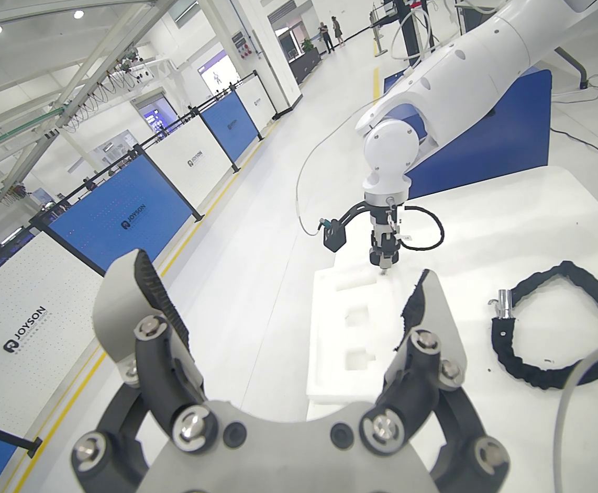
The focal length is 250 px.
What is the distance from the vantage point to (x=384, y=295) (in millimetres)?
540

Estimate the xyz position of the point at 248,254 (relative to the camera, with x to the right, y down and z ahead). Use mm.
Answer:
(-457, 74, 2259)

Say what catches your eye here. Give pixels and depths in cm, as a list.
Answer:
- foam tray (338, 344): 49.9 cm

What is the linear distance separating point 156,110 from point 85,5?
2.476 m

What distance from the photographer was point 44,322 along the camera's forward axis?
208.2 cm

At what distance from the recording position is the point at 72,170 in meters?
5.074

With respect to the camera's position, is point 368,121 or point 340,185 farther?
point 340,185

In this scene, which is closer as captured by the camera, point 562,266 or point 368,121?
point 368,121

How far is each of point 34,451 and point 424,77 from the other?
124.43 inches

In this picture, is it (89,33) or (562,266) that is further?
(89,33)

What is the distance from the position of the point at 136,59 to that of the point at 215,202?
198.04 inches

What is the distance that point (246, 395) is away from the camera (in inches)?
49.22

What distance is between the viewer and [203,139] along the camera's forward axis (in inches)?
157.83

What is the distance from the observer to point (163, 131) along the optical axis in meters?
3.511

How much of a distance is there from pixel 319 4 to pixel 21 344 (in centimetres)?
872.2

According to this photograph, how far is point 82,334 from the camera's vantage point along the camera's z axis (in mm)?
2338

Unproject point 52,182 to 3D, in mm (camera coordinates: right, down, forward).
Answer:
(-5070, -1337, 4789)

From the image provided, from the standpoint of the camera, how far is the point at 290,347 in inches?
52.66
